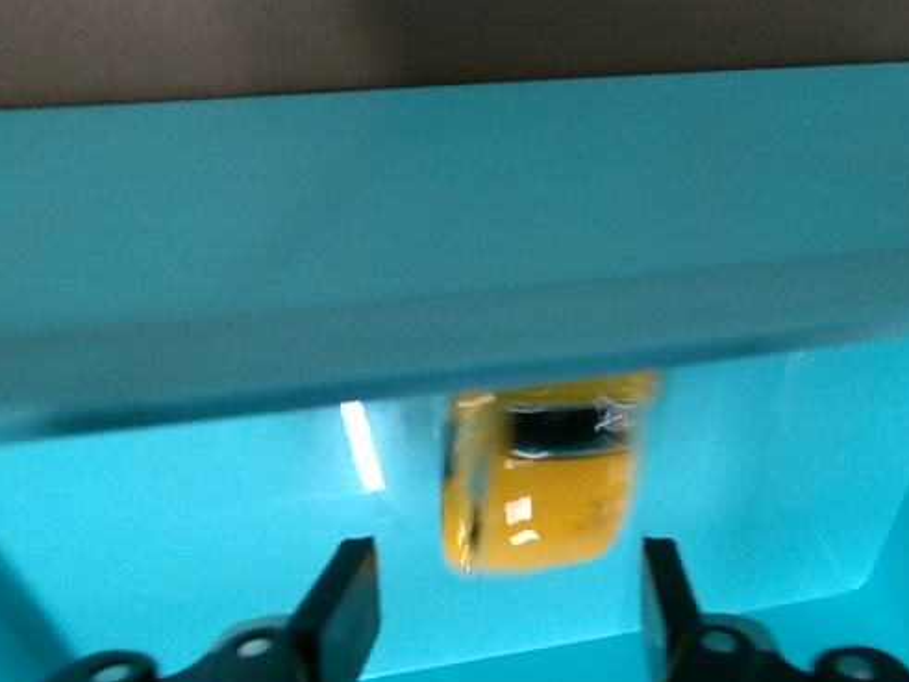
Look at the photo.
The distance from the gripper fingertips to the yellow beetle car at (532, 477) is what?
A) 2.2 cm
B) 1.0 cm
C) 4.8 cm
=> A)
